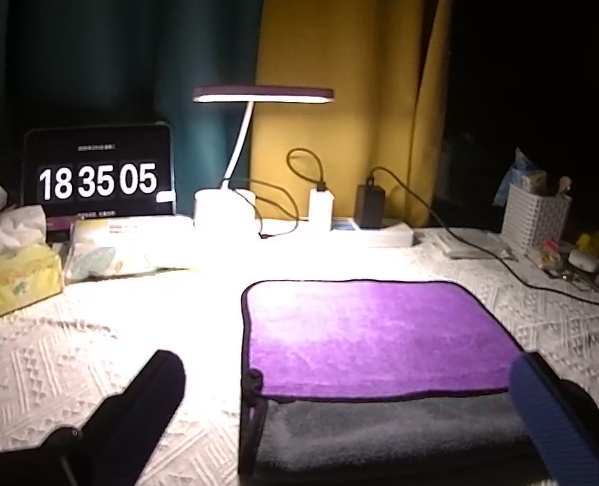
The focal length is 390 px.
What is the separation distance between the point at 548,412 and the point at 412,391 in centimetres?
26.5

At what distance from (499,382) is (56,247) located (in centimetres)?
58.5

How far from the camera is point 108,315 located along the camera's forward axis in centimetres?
39.3

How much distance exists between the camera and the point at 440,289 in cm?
50.2

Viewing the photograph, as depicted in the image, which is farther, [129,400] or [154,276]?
[154,276]

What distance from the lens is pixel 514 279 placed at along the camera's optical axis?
54.2 cm

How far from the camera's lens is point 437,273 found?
0.56m

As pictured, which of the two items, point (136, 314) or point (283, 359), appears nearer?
point (283, 359)

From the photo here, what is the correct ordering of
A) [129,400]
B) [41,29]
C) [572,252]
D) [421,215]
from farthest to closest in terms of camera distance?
[421,215], [572,252], [41,29], [129,400]

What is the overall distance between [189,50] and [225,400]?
494mm

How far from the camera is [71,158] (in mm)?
521

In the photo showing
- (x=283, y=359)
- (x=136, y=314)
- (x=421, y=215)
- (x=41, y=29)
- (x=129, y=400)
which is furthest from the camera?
(x=421, y=215)

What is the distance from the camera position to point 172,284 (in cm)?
47.1

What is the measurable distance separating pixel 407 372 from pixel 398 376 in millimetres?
11

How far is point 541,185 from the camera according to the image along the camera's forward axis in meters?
0.60

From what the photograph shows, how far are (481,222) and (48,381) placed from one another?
76.2 cm

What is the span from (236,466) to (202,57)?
0.54m

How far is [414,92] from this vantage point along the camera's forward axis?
0.58 meters

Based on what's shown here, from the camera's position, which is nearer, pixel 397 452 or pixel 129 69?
pixel 397 452

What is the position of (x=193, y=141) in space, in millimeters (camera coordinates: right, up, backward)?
(-173, 162, -601)

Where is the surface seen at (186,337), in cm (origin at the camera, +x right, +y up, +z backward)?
(-11.7, -9.5, -37.9)

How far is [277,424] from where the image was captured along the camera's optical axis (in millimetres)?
274

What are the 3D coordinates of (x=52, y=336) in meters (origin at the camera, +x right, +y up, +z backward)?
(-0.262, -0.096, -0.344)
